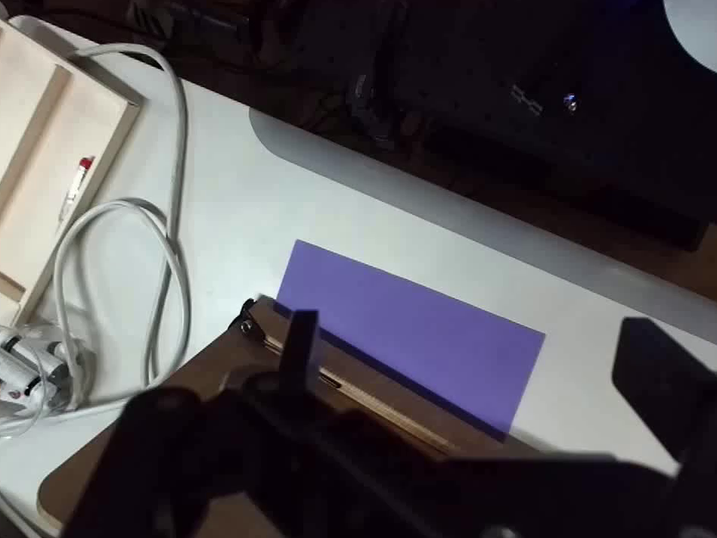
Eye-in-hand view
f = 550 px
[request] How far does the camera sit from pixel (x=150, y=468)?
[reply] 8.9 cm
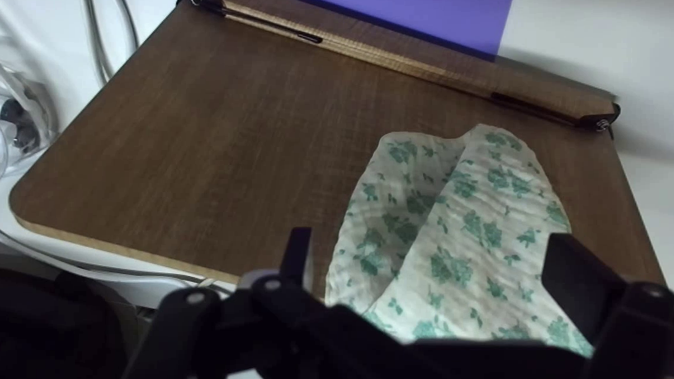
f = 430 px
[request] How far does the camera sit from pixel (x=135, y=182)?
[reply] 24.7 cm
